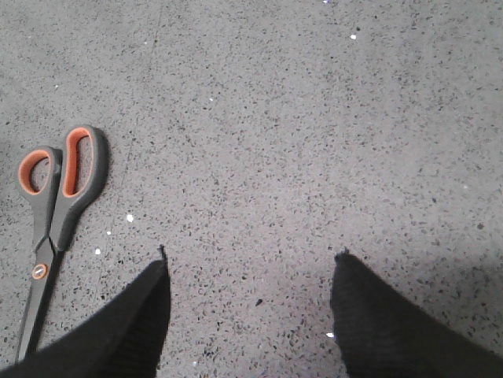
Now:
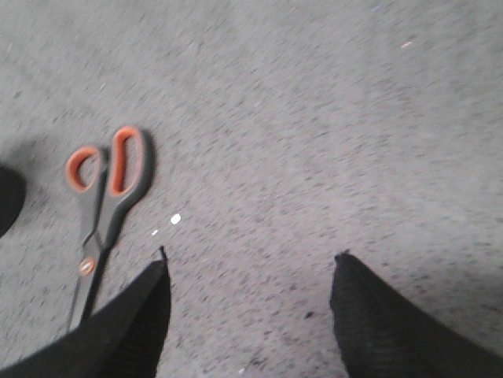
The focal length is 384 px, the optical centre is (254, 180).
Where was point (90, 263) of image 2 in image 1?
[43, 268]
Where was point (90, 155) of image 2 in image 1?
[43, 158]
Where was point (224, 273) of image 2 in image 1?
[178, 269]
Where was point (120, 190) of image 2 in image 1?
[73, 192]
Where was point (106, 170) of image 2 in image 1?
[59, 172]
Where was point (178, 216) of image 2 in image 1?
[132, 215]
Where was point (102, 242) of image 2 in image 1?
[55, 246]
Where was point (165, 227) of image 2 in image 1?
[119, 227]
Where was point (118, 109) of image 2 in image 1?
[72, 109]
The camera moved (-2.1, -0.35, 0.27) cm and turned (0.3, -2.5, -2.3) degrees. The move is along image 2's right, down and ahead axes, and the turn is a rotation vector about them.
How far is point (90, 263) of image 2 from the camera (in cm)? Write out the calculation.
Match in image 1: (43, 268)
Lens distortion: small
With the camera's turn undone = (43, 268) rotated by (-0.3, 2.5, 2.3) degrees = (61, 260)
Parallax in x = 61 − 90 = -29 px
Pixels from centre = 61 − 254 = -193 px
Depth = (focal length × move right − pixels from centre × move ahead) ÷ parallax = (384 × (-2.1) − (-193) × 0.27) ÷ (-29) = (-806.4 − (-52.11)) ÷ (-29) = -754.29 ÷ (-29) = 26.0 cm
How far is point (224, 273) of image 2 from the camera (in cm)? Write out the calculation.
Match in image 1: (178, 269)
Lens distortion: small
With the camera's turn undone = (178, 269) rotated by (-0.3, 2.5, 2.3) degrees = (192, 268)
Parallax in x = 192 − 224 = -32 px
Pixels from centre = 192 − 254 = -62 px
Depth = (focal length × move right − pixels from centre × move ahead) ÷ parallax = (384 × (-2.1) − (-62) × 0.27) ÷ (-32) = (-806.4 − (-16.74)) ÷ (-32) = -789.66 ÷ (-32) = 24.7 cm
